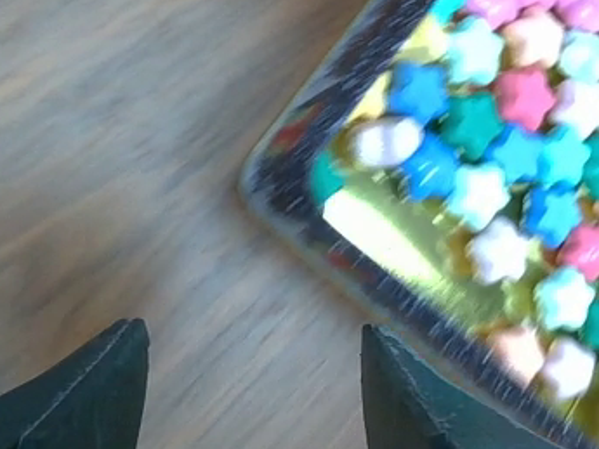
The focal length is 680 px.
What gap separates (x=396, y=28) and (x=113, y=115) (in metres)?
0.090

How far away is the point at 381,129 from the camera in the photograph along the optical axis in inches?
8.81

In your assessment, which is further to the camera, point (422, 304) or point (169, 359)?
point (169, 359)

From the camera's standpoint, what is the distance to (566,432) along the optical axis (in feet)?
0.700

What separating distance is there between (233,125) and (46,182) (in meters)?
0.062

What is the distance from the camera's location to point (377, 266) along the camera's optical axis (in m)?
0.186

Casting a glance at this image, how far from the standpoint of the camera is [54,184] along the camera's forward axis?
0.668 feet

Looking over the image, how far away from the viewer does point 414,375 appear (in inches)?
4.27

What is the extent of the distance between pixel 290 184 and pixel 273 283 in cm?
5.4

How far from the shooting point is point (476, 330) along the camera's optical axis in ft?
0.835

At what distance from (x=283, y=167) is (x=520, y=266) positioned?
4.21 inches

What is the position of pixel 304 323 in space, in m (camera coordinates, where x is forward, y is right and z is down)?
(0.237, 0.002, 0.035)

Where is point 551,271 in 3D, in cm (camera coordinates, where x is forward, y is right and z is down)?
(26.4, 9.8, 1.8)

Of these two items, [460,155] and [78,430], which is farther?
[460,155]

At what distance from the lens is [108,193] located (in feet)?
0.688

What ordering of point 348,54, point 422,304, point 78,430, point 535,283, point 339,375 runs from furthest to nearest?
point 535,283
point 339,375
point 348,54
point 422,304
point 78,430

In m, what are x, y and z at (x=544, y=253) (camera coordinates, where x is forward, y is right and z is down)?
(0.261, 0.094, 0.011)

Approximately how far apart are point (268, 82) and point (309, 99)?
2.2 cm

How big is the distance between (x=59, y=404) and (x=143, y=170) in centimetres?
12.8

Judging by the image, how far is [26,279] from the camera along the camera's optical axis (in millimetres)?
201

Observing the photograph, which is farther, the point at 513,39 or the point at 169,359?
the point at 513,39

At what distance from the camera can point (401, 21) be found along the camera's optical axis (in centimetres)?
19.4

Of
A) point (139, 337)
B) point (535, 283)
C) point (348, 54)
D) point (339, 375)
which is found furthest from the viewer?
point (535, 283)
